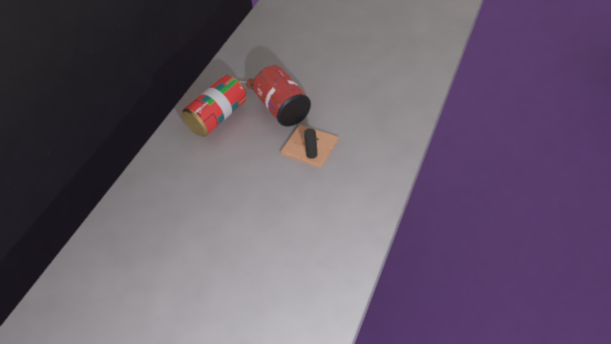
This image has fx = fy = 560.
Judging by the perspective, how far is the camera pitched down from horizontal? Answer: About 50 deg
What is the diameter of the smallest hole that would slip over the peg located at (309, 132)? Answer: About 21 millimetres
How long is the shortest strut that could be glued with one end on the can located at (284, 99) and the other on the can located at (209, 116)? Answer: About 16 millimetres
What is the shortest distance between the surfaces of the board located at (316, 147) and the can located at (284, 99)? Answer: About 7 millimetres
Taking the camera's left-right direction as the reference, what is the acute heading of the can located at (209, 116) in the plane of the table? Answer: About 53 deg
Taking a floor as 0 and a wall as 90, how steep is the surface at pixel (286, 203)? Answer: About 0 deg
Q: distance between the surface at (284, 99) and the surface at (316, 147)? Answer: About 111 millimetres
